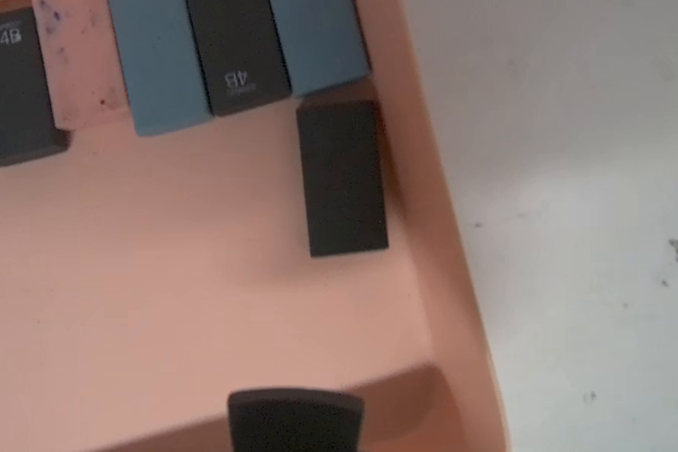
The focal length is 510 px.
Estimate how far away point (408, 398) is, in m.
0.168
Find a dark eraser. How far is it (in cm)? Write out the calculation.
Position in the image: (335, 128)
Opposite edges: (303, 181), (380, 175)
Size in pixels = sqrt((380 - 303)**2 + (181 - 175)**2) = 77 px
Actual size ~ 2.4 cm
Depth = focal length * actual size / size in pixels = 510 * 2.4 / 77 = 15.9 cm
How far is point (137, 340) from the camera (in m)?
0.172
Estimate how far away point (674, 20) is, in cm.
16.4
